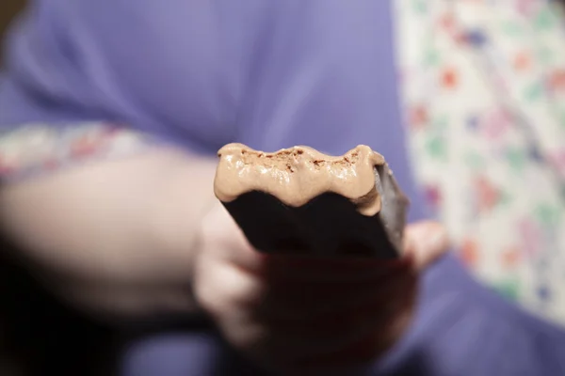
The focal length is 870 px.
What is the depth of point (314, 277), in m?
0.311
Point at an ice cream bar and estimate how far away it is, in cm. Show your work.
Pixel: (314, 200)
Edge pixels: (214, 183), (404, 217)
Span in the image = sqrt((404 - 214)^2 + (217 - 183)^2) = 193 px
Physical span ≈ 4.9 cm
Depth = focal length * physical span / span in the image = 870 * 4.9 / 193 = 22.1 cm
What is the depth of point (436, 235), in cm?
32.0
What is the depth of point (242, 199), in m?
0.221
